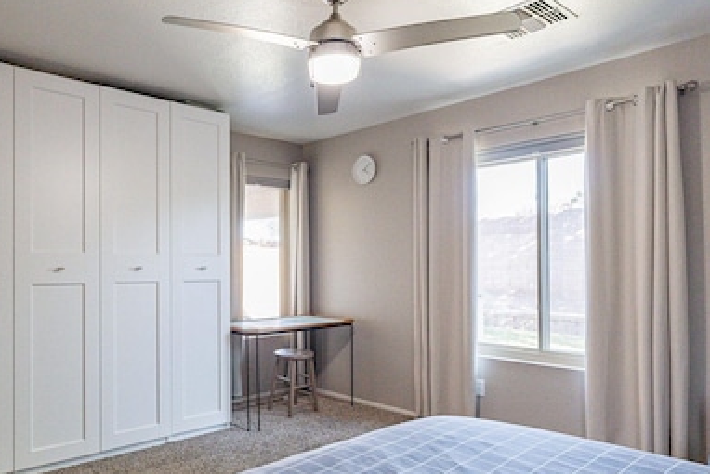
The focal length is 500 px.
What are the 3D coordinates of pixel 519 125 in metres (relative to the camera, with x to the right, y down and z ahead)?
(1.10, -0.76, 3.86)

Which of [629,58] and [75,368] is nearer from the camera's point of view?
[75,368]

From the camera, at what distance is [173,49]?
112 inches

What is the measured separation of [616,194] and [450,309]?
1341mm

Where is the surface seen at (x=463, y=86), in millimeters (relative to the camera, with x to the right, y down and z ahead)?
(721, -1042, 3848)

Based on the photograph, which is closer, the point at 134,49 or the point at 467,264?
the point at 134,49

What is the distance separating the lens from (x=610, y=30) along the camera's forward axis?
10.0ft

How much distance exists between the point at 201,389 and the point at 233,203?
1690 mm

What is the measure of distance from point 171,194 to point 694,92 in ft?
10.5

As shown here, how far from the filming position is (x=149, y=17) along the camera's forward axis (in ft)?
8.15

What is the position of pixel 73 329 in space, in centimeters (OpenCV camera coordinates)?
(-178, 58, 289)

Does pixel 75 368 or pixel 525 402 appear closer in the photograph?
pixel 75 368

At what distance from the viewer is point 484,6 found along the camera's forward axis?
2.66m

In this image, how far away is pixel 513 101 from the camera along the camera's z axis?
392cm

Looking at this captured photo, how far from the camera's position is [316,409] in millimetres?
4353

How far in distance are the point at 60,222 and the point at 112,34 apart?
3.75ft

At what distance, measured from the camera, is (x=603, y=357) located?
3292mm

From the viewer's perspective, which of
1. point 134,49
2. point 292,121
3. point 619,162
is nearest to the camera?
point 134,49

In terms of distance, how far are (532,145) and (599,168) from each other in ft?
1.76

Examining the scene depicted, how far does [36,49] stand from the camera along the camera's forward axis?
8.95 feet

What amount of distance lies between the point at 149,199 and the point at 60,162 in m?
0.62

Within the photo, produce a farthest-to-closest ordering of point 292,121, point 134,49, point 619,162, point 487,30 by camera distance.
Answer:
point 292,121, point 619,162, point 134,49, point 487,30

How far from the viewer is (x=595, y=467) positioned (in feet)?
5.39
